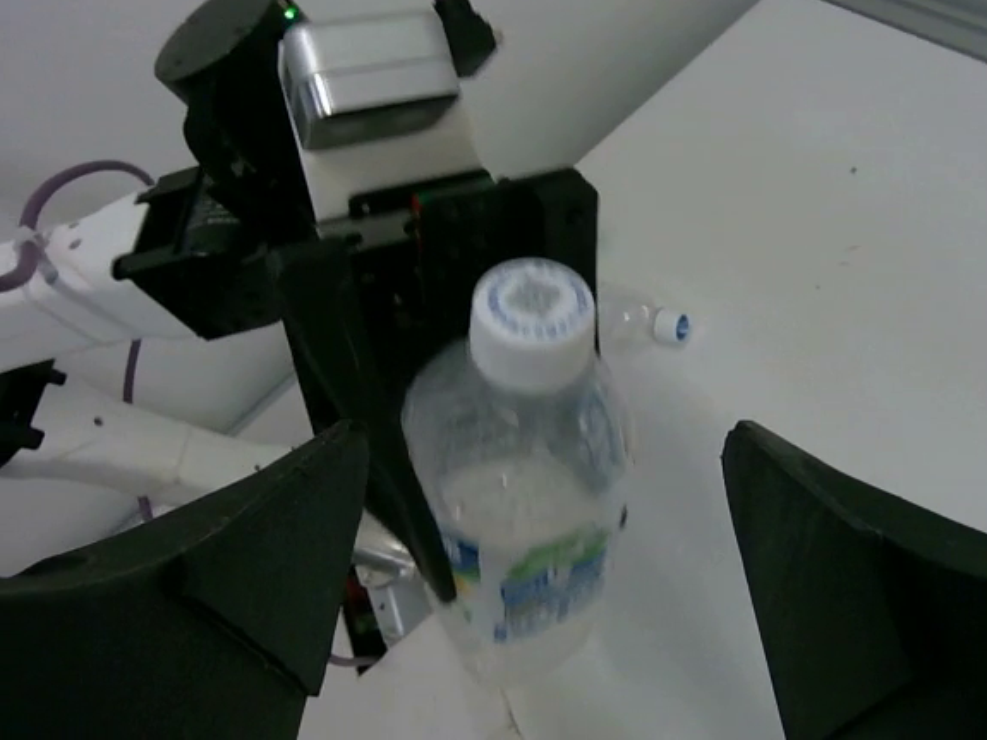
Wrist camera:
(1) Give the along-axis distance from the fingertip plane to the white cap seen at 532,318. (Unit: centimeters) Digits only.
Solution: 3.0
